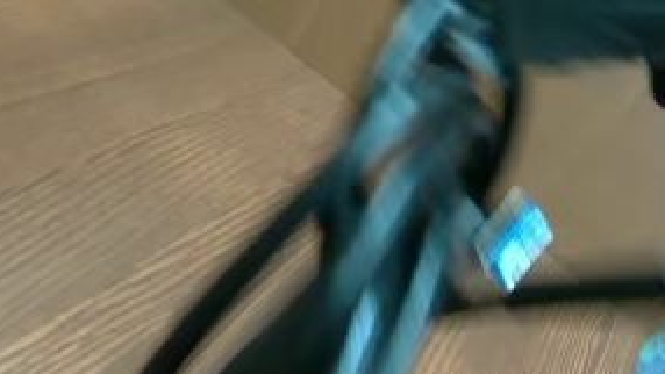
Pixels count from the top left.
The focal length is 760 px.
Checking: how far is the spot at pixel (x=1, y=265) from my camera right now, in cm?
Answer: roughly 52.9 centimeters
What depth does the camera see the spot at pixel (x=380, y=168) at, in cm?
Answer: roughly 10.1 centimeters
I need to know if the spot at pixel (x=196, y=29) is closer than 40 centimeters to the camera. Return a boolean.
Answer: false
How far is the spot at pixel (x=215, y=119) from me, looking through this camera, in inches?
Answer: roughly 33.3 inches
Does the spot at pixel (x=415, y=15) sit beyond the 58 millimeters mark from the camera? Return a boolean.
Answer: true
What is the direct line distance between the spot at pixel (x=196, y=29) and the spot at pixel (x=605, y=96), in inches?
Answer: roughly 19.8 inches
